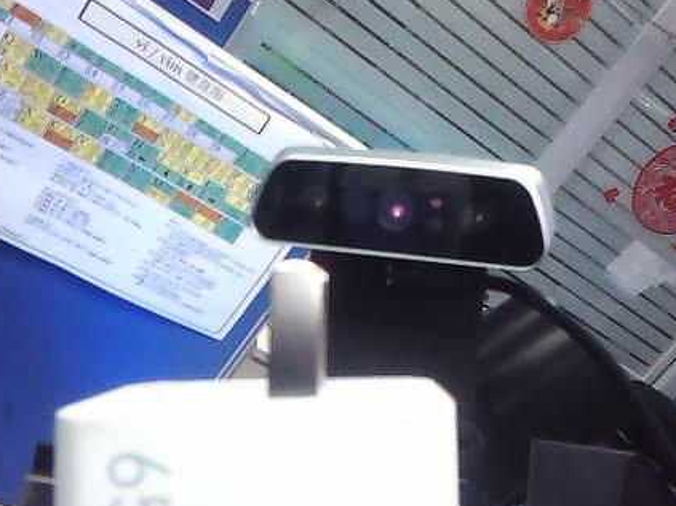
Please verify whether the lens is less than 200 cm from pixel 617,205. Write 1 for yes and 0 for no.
1
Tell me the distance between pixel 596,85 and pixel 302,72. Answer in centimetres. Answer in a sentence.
Measured point to point, pixel 596,85 and pixel 302,72 are 46.3 cm apart.
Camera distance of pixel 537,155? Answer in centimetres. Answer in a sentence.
Seen from the camera, pixel 537,155 lies at a depth of 118.1 cm.
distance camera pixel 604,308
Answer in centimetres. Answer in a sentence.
The image puts pixel 604,308 at a depth of 132.0 cm.
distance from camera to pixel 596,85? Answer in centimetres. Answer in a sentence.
Measured from the camera, pixel 596,85 is 113.9 cm away.
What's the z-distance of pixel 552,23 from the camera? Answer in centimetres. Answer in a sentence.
The depth at pixel 552,23 is 109.2 cm.
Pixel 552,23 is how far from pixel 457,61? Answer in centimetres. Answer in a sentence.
distance from pixel 457,61 to pixel 552,23 is roughly 15.0 cm
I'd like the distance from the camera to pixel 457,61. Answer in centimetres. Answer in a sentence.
Pixel 457,61 has a depth from the camera of 110.7 cm.
